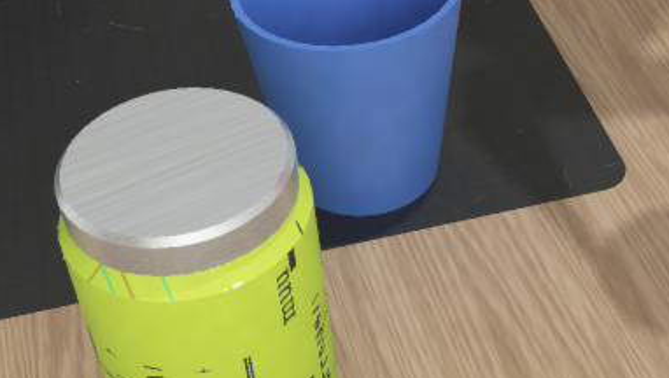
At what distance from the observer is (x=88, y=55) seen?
0.634m

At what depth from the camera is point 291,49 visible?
469 millimetres

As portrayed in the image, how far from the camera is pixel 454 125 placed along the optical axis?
57.1 centimetres

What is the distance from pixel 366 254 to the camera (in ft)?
1.699

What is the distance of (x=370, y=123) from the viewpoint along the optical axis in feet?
1.615

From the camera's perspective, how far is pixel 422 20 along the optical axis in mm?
533

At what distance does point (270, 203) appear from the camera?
368 millimetres

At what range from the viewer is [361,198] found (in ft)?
1.723
